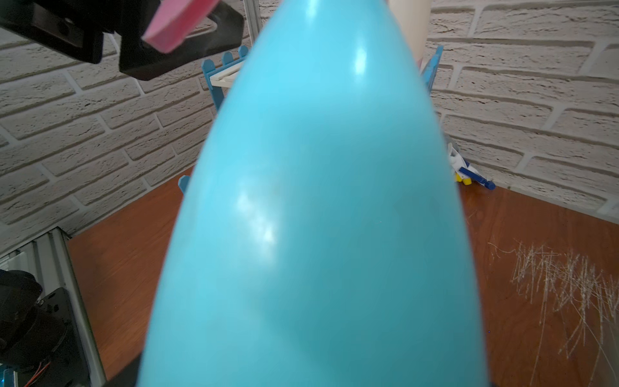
- Can you tell if pixel (191, 82) is closer to the camera than pixel (439, 69)?
= no
- Can you tell if pixel (530, 347) is closer to the camera than pixel (495, 24)?
= yes
- I want to know how far pixel (527, 217) is from the camera. (Unit: centimeters) Round it. Just the number.
= 44
- How far from the camera would you say pixel (71, 272) is? (Unit: centimeters) Round it. Just the number.
= 45
- What's the camera depth reading for pixel (514, 113)? (Unit: centimeters) Round it. Just the number.
= 43
